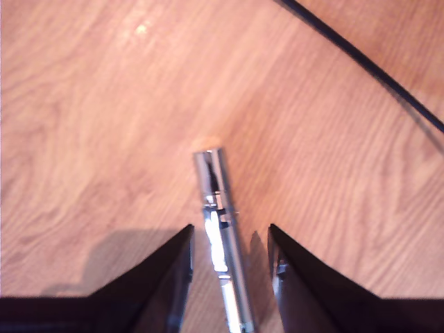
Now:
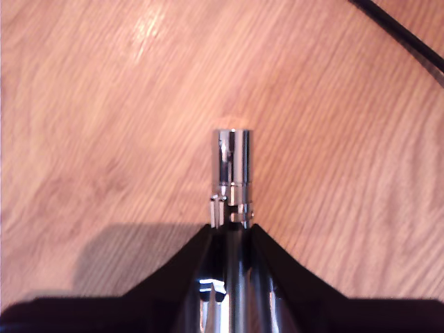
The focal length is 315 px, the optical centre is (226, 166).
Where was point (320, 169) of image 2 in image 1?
[308, 179]
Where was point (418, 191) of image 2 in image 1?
[387, 198]
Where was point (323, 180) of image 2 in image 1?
[310, 188]
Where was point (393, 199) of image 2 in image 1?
[366, 204]
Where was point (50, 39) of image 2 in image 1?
[96, 72]
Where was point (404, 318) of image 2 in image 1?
on the gripper
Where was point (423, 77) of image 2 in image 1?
[393, 105]
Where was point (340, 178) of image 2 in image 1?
[324, 186]
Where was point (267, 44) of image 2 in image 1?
[268, 78]
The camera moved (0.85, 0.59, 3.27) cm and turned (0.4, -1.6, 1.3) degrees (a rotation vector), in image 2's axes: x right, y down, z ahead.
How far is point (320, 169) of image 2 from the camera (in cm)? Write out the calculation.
In image 1: (308, 179)
Lens distortion: small
With the camera's turn undone = (308, 179) rotated by (-0.4, 1.6, -1.3) degrees = (318, 179)
Parallax in y = 179 - 169 = 10 px
Pixels from centre = 179 - 166 = 13 px
Depth = (focal length * move down - pixels from centre * move ahead) / parallax = (315 * 0.59 - 13 * 3.27) / 10 = (185.85 - 42.51) / 10 = 143.34 / 10 = 14.3 cm
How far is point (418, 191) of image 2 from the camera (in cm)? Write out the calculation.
In image 1: (387, 198)
Lens distortion: small
With the camera's turn undone = (387, 198) rotated by (-0.4, 1.6, -1.3) degrees = (399, 197)
Parallax in x = 399 - 418 = -19 px
Pixels from centre = 399 - 226 = 173 px
Depth = (focal length * move right - pixels from centre * move ahead) / parallax = (315 * 0.85 - 173 * 3.27) / (-19) = (267.75 - 565.71) / (-19) = -297.96 / (-19) = 15.7 cm
